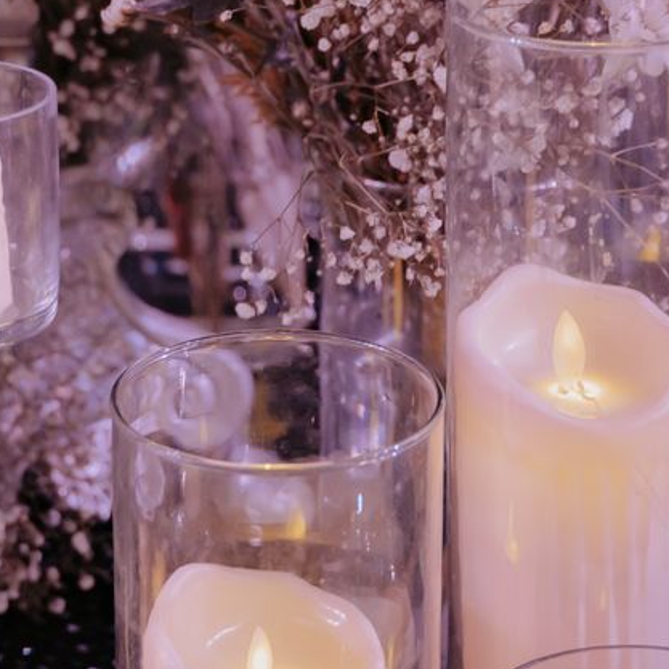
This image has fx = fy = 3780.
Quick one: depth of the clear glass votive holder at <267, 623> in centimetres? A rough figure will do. 113 cm
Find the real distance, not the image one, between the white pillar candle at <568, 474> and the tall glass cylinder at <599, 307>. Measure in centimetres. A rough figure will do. 6 cm
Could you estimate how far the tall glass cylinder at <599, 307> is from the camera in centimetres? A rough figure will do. 115 cm
